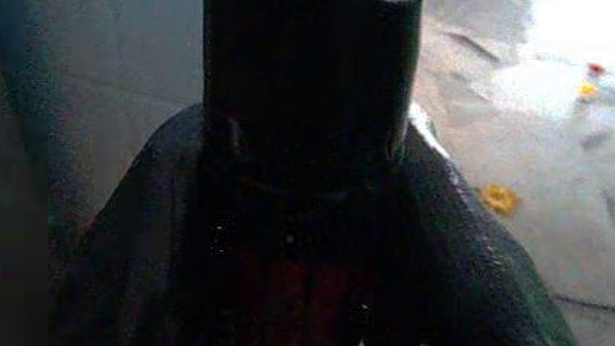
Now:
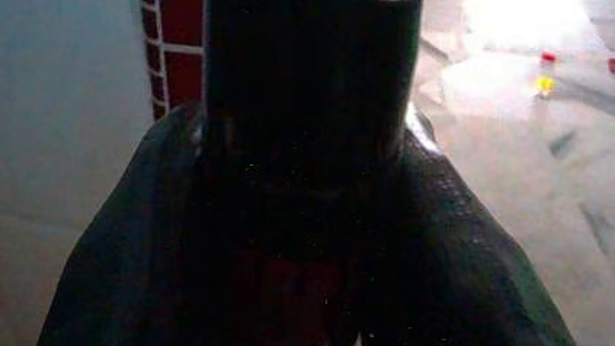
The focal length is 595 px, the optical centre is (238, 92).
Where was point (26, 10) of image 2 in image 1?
out of view
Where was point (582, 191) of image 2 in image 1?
[606, 180]
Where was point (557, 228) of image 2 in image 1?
[577, 207]
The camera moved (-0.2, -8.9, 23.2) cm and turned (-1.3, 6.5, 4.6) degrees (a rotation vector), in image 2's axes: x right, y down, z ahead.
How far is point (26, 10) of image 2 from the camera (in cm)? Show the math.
In image 1: out of view, so can't triangulate
Depth by eye ≈ 32.8 cm
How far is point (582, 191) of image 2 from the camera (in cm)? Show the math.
In image 1: (606, 180)
Lens distortion: small
Without the rotation = (606, 180) rotated by (1.3, -6.5, -4.6) degrees = (523, 136)
Shift in x = 523 − 582 = -59 px
Pixels from centre = 523 − 238 = 285 px
Depth = (focal length × move right − pixels from centre × move ahead) ÷ shift = (595 × (-0.2) − 285 × 23.2) ÷ (-59) = (-119 − 6612) ÷ (-59) = -6731 ÷ (-59) = 114.1 cm
